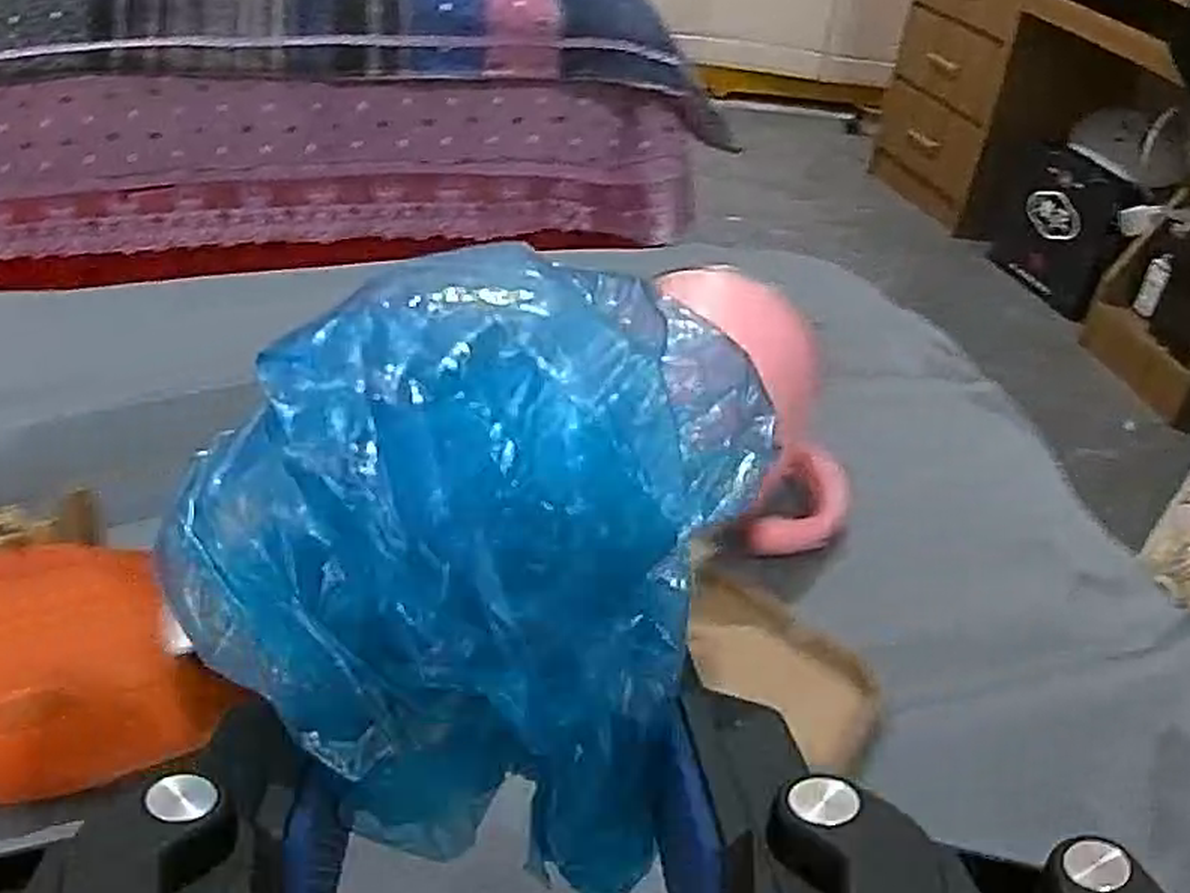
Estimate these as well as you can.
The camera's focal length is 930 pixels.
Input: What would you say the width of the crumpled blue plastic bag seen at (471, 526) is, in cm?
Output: 5.1
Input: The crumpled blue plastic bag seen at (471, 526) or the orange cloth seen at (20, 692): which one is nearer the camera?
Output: crumpled blue plastic bag
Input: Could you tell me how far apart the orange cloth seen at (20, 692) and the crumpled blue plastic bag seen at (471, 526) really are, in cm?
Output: 17.7
